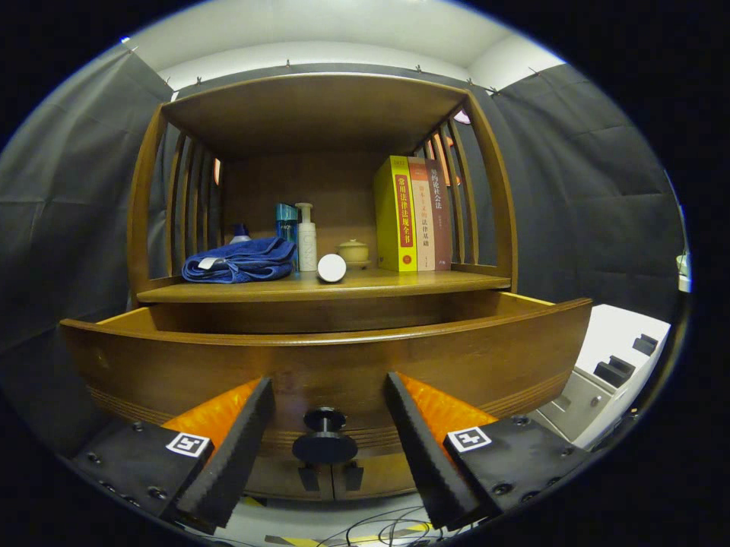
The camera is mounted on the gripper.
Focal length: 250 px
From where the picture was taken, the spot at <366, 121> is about 16.6 inches away.
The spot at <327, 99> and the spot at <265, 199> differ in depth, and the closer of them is the spot at <327, 99>.
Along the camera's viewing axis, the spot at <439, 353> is 6.1 inches out.
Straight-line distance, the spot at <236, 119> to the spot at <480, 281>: 20.7 inches.
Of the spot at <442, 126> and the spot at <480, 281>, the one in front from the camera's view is the spot at <480, 281>.
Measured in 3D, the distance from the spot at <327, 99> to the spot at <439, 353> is 17.9 inches.
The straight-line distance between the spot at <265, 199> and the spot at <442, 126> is 18.8 inches.
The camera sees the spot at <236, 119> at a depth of 13.3 inches.
